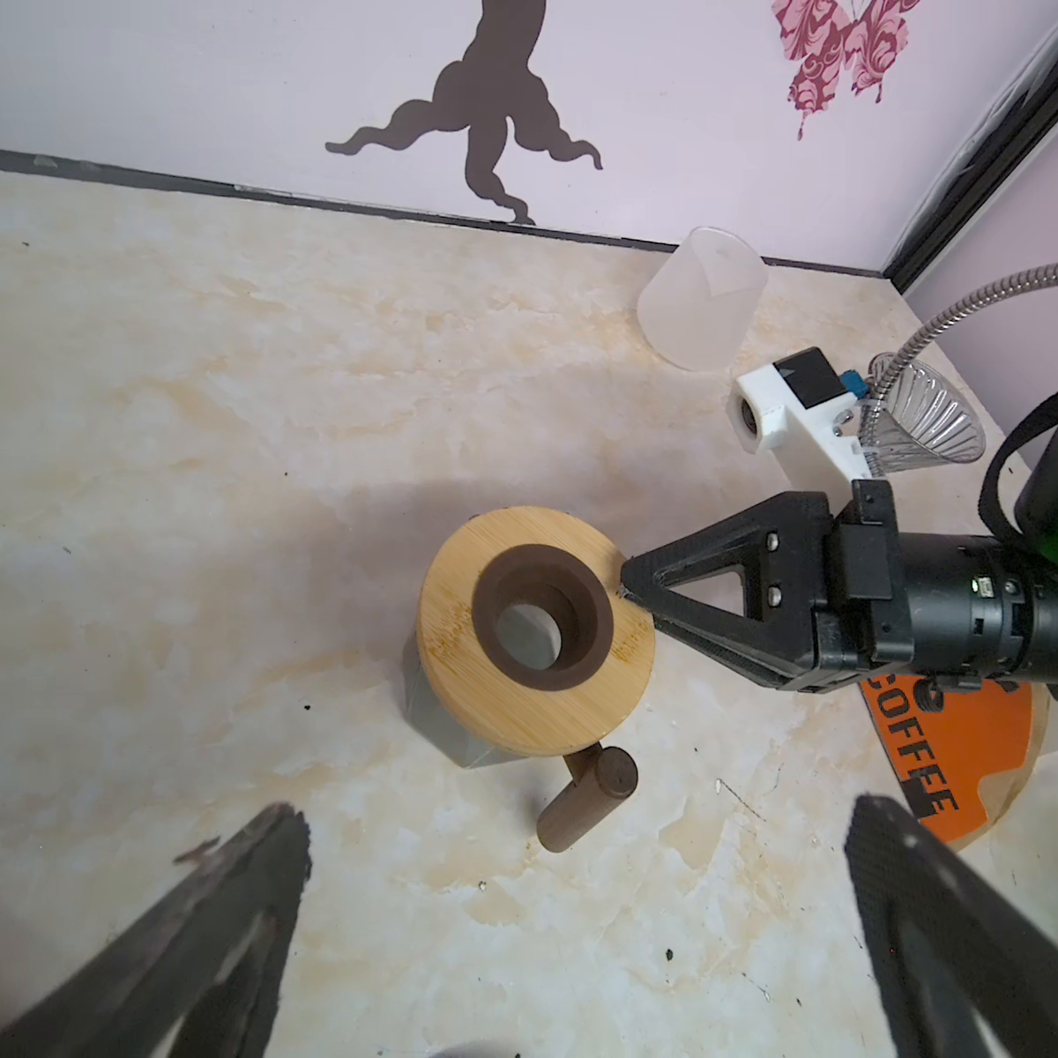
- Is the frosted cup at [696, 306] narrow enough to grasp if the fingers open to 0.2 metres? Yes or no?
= Yes.
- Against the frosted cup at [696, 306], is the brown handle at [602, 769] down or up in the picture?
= down
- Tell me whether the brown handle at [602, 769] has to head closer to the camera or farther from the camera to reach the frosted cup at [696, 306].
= farther
